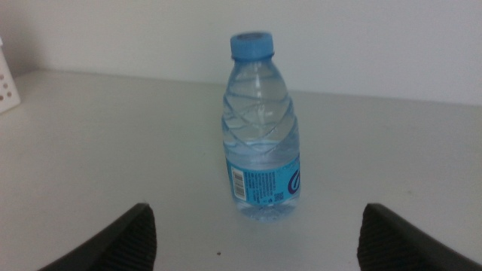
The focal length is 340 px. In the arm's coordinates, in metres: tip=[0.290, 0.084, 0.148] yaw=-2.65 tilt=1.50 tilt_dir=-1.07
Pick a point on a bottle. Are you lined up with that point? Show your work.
Bottle: at (261, 135)
Going straight down, the gripper lands: below the picture
Error right in the picture: about 0.006 m
Error up in the picture: about 0.147 m
Picture right, in the arm's axes = (cos(yaw), sin(yaw)) = (cos(-2.65), sin(-2.65)) = (-0.882, -0.472)
Picture up, in the arm's axes = (-sin(yaw), cos(yaw)) = (0.472, -0.882)
Move = error right * picture right + error up * picture up = 0.006 * (-0.882, -0.472) + 0.147 * (0.472, -0.882) = (0.064, -0.132) m
Target = tip + move = (0.290, 0.084) + (0.064, -0.132) = (0.354, -0.048) m
Length of the move = sqrt(0.064^2 + (-0.132)^2) = 0.147 m
Lined up (within 0.02 m)? 0.147 >= 0.02, so no
